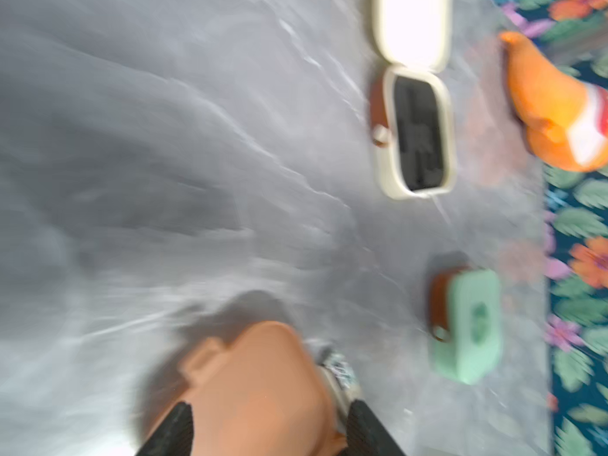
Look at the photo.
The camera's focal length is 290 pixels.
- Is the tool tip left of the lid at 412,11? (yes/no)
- yes
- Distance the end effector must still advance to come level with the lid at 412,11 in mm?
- 269 millimetres
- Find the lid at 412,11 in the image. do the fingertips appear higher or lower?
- lower
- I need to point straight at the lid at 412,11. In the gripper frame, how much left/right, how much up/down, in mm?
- right: 127 millimetres; up: 151 millimetres
